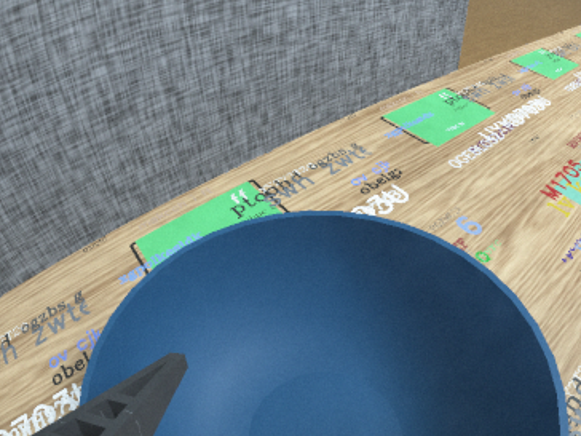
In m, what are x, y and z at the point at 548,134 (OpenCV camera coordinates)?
(0.211, -0.069, 0.307)

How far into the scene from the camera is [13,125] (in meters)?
0.469

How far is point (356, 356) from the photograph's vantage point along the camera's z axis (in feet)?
0.603

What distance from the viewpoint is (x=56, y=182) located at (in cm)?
54.9

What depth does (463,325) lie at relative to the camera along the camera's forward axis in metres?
0.160

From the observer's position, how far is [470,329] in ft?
0.518

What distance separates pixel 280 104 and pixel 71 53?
0.364 meters

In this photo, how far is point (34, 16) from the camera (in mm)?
414

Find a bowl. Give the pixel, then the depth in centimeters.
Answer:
[334,425], 16.3 centimeters

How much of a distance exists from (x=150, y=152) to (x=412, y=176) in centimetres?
45.5

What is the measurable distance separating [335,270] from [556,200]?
17.2 cm

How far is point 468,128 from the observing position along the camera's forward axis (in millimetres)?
319

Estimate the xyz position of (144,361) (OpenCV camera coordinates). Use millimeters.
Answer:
(-59, 55, 158)

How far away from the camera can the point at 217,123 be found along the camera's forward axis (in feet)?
2.194
